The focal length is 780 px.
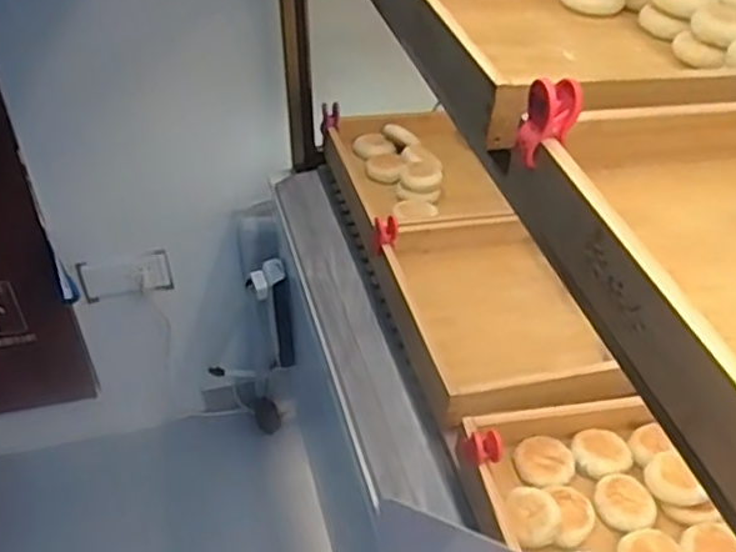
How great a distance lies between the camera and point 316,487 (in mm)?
1531

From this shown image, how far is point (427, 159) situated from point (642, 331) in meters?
0.764

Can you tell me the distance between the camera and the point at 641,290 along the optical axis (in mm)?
415

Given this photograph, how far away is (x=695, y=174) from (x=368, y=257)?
0.558 meters

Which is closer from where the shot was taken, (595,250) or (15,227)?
(595,250)

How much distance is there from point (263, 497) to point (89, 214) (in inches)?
25.53

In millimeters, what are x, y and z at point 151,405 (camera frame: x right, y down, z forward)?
(-458, 276, 1670)

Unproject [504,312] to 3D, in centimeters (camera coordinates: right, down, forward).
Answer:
(17.1, 4.6, 96.4)

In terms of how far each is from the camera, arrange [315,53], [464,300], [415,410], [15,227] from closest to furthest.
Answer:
[415,410], [464,300], [15,227], [315,53]

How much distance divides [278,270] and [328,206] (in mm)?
189

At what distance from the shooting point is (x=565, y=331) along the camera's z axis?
936 mm

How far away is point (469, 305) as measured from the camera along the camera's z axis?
38.27 inches

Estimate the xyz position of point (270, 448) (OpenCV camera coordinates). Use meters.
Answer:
(-0.201, 0.360, 1.617)

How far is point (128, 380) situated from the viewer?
63.68 inches

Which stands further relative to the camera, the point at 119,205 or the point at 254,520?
the point at 254,520

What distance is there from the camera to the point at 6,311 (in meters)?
1.397

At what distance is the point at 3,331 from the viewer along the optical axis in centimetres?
142.3

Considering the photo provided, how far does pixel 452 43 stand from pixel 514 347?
1.311ft

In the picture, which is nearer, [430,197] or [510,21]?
[510,21]

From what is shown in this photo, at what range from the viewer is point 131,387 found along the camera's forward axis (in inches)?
64.12

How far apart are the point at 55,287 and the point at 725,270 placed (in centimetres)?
118.2

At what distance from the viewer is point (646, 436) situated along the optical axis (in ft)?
2.678

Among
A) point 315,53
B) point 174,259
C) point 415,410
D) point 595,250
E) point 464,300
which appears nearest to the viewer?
point 595,250
